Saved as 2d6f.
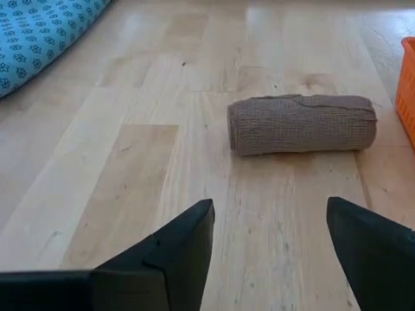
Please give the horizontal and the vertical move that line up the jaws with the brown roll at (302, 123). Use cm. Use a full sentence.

The gripper is lined up with the brown roll at (302, 123) once it moves 3.0 cm to the right and 1.2 cm up.

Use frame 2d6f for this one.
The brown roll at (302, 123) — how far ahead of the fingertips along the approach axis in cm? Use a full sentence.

In the gripper's forward direction, the gap from the tips to the brown roll at (302, 123) measures 9.4 cm.

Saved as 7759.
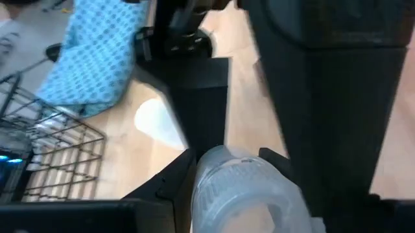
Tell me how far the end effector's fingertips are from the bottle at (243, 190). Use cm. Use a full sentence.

The distance separating the bottle at (243, 190) from the fingertips is 4.1 cm.

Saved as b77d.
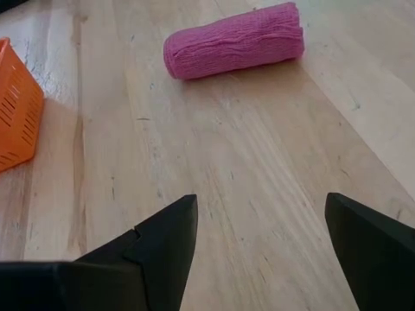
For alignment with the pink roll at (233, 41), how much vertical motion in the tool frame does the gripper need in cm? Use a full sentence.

In the eye-in-hand camera, the up/down gap between the gripper's aim and the pink roll at (233, 41) is 6.5 cm up.

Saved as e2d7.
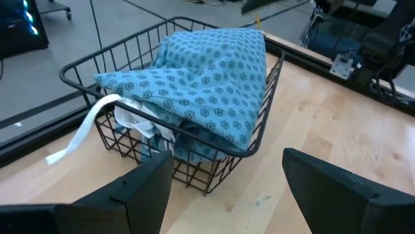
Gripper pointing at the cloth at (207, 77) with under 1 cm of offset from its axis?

no

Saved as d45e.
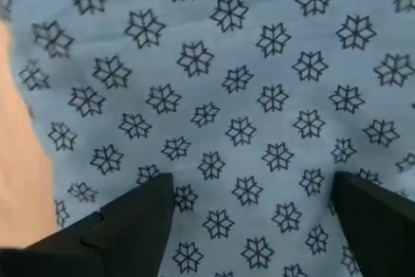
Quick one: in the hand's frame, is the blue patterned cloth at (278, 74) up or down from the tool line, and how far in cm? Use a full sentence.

The end-effector-frame vertical offset from the gripper line to the blue patterned cloth at (278, 74) comes out to 4.0 cm up.

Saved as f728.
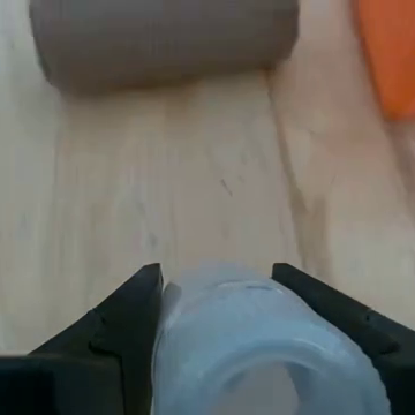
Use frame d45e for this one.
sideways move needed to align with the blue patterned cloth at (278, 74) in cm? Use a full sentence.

The arm's lateral step to align the jaws with the blue patterned cloth at (278, 74) is 0.8 cm to the right.

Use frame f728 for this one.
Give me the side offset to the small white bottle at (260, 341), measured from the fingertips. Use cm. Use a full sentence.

The horizontal offset in the image from the tool tip to the small white bottle at (260, 341) is 0.4 cm to the right.

